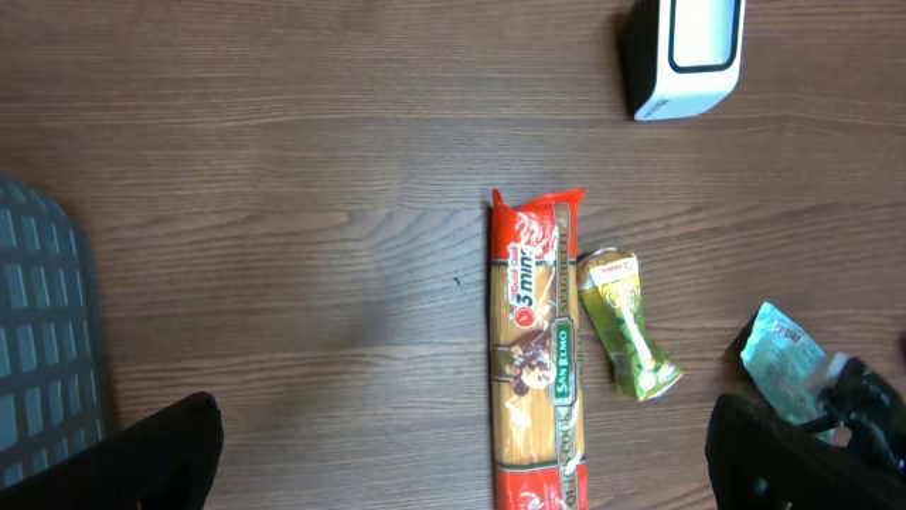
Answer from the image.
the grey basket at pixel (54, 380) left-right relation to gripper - Left.
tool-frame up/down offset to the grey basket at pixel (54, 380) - Down by 125 mm.
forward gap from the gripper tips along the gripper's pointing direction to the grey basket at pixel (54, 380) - 152 mm.
